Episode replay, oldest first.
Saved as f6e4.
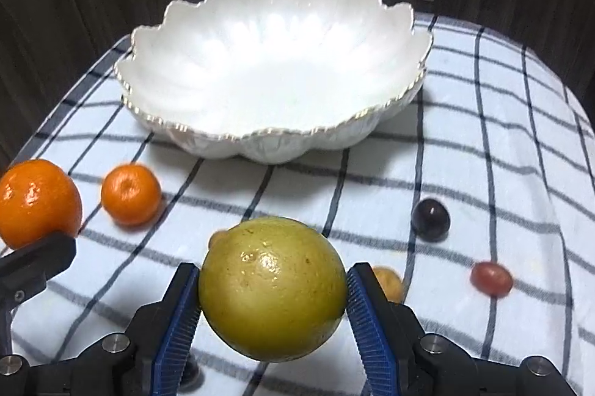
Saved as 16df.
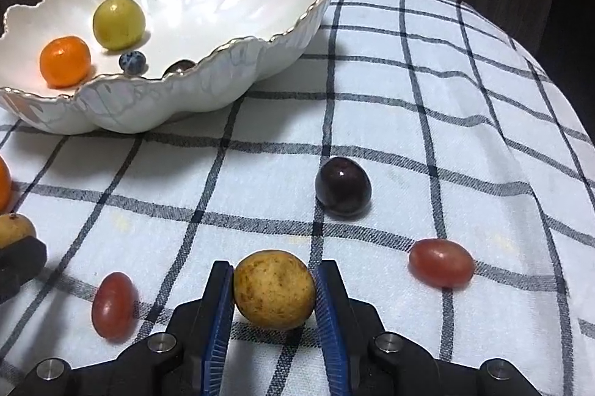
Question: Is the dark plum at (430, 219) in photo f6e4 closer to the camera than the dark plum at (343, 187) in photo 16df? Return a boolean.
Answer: false

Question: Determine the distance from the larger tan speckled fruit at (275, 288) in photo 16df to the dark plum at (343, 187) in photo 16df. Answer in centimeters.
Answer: roughly 7.2 centimeters

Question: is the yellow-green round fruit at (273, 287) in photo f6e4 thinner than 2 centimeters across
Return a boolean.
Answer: false

